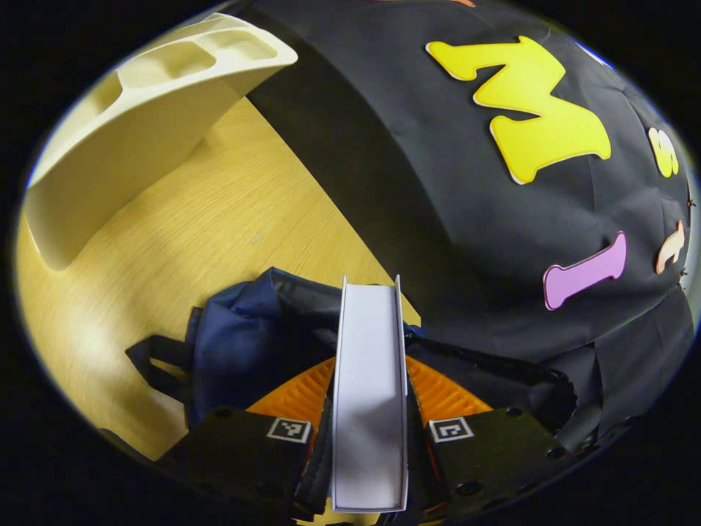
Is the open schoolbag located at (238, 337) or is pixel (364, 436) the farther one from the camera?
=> the open schoolbag located at (238, 337)
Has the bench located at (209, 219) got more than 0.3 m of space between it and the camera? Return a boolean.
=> false
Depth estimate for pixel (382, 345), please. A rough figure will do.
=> 0.12 m
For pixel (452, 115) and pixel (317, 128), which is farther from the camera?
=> pixel (317, 128)
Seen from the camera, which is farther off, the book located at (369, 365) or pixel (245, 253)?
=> pixel (245, 253)
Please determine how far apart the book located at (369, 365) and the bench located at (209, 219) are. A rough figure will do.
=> 0.24 m
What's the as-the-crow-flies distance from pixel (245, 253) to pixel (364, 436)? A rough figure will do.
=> 0.25 m
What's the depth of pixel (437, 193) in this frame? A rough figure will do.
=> 0.38 m
